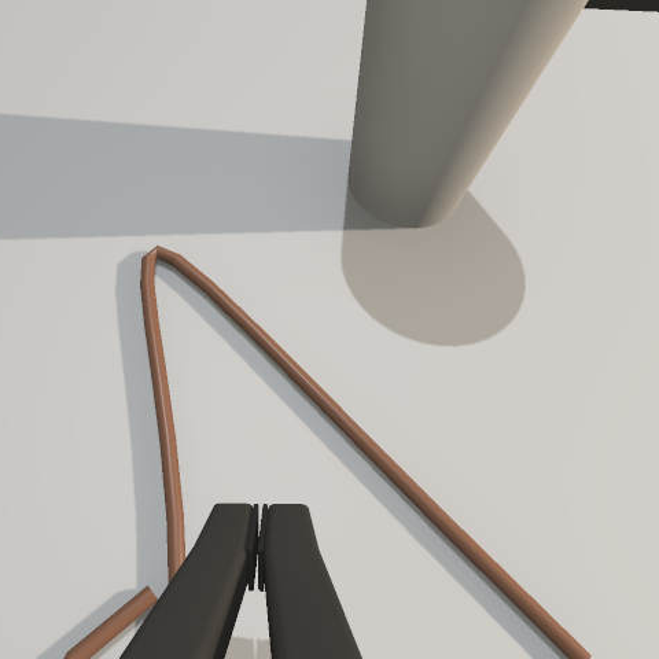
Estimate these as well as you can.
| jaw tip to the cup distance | 140 mm |
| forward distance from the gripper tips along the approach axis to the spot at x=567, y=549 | 47 mm |
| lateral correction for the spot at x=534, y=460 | right |
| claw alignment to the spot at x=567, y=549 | 93 mm right, 35 mm down |
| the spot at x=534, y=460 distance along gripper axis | 67 mm |
